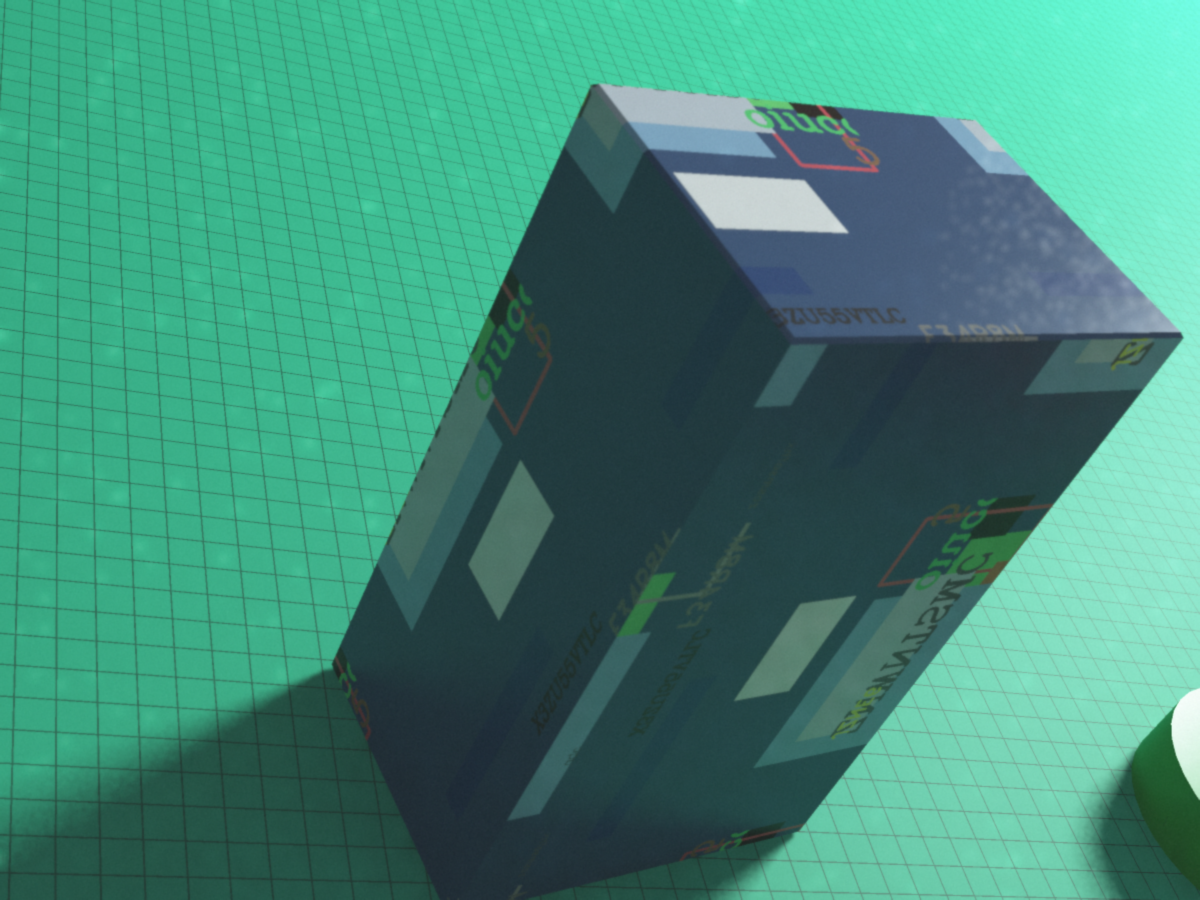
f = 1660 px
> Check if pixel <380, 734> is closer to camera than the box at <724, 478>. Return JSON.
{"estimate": false}
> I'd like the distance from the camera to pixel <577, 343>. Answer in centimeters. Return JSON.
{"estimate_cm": 28.9}
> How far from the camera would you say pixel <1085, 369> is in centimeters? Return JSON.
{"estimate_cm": 29.2}
